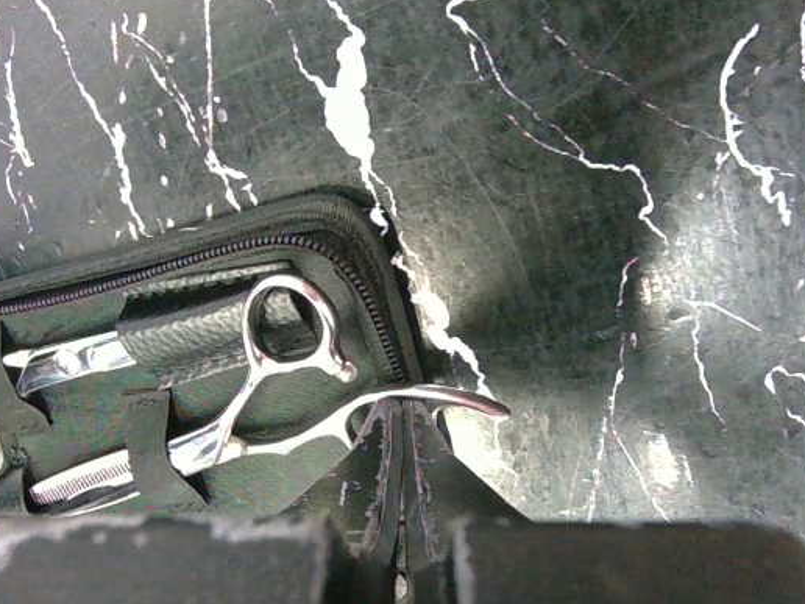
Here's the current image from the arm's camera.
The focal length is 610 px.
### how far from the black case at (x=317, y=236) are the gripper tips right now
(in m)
0.048 meters

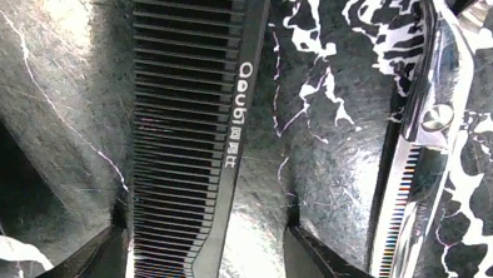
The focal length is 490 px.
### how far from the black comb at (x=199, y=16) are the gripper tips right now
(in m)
0.068 meters

